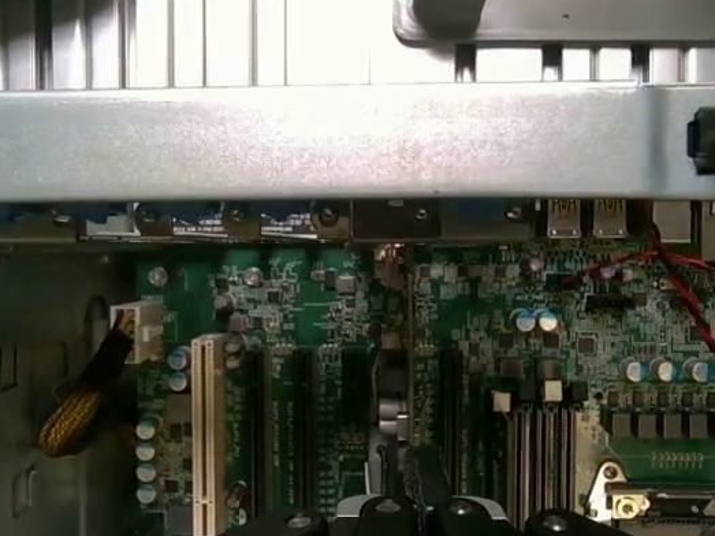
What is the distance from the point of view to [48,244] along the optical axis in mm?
132

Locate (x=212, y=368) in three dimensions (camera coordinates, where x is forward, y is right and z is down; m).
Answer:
(0.222, -0.059, 0.041)

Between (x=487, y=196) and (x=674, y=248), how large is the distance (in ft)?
0.52

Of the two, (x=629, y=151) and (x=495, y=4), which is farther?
(x=495, y=4)

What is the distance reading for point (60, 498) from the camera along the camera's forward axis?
0.649ft

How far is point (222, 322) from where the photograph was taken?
0.23 metres

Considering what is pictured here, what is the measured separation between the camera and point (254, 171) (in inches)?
3.11

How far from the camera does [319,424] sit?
234mm

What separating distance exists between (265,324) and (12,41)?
0.18 metres

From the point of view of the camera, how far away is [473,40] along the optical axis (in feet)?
0.79

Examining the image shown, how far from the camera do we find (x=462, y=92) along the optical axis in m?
0.08

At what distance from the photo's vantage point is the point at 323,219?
0.393ft

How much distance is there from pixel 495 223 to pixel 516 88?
0.04 meters

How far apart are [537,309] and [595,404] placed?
0.154ft

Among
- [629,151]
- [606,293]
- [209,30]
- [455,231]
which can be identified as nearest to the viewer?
[629,151]

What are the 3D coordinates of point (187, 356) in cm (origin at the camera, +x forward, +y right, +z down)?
(23.2, -7.2, 3.8)

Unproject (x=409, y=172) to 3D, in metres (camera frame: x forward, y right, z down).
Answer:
(0.078, 0.008, -0.014)

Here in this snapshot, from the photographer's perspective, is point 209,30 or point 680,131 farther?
point 209,30

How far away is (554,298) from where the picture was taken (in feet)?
0.74

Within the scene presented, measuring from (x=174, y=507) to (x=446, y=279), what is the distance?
15.4cm

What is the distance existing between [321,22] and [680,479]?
0.835 ft

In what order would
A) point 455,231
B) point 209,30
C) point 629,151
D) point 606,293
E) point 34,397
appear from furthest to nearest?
1. point 209,30
2. point 606,293
3. point 34,397
4. point 455,231
5. point 629,151

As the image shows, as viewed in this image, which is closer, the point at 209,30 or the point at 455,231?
the point at 455,231
